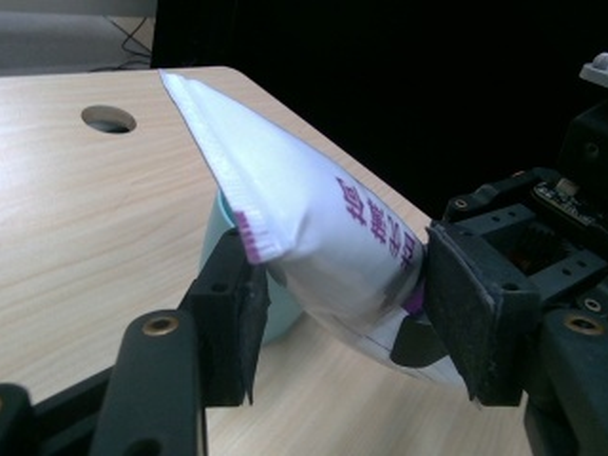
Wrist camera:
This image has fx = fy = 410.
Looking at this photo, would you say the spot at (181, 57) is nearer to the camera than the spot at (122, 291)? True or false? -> false
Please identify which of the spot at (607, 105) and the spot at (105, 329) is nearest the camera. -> Comparing the spot at (607, 105) with the spot at (105, 329), the nearer to the camera is the spot at (607, 105).
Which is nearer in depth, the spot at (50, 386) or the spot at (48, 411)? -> For the spot at (50, 386) versus the spot at (48, 411), closer to the camera is the spot at (48, 411).
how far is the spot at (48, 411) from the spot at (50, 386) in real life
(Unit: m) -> The actual distance between the spot at (50, 386) and the spot at (48, 411) is close to 0.197 meters.
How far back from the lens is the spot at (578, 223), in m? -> From where the picture was taken, the spot at (578, 223) is about 0.170 meters away.
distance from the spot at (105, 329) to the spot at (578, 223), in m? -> The 3D distance between the spot at (105, 329) and the spot at (578, 223) comes to 0.261 meters.
